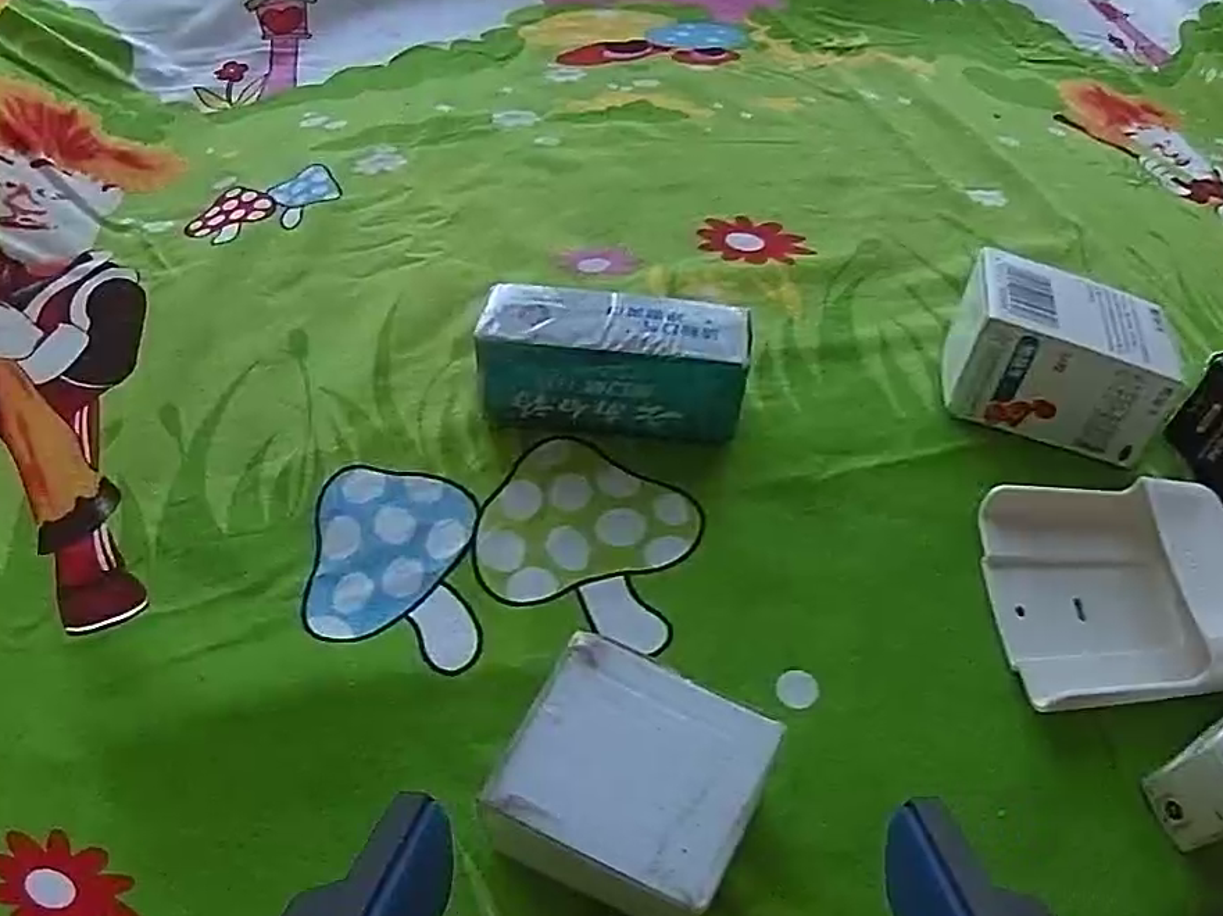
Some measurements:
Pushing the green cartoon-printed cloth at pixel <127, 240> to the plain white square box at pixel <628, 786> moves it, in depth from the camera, closer
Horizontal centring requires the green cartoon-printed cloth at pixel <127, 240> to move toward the right.
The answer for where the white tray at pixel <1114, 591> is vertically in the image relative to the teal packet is down.
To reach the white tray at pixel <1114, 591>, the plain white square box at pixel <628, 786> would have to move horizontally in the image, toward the right.
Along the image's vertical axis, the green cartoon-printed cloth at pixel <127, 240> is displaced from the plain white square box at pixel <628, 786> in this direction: up.
